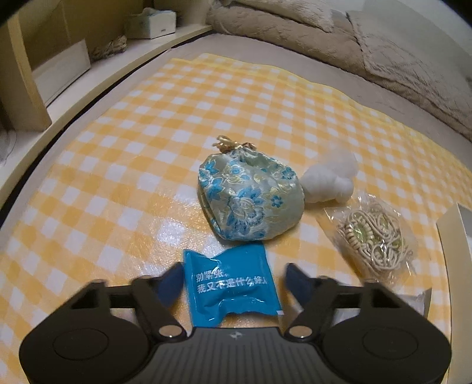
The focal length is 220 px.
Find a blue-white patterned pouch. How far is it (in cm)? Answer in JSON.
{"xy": [251, 196], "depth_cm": 16.6}
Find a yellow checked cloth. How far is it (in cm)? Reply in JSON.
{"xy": [115, 211], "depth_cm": 17.5}
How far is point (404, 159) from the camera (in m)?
0.31
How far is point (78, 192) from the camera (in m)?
0.18
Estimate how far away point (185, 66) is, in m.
0.35
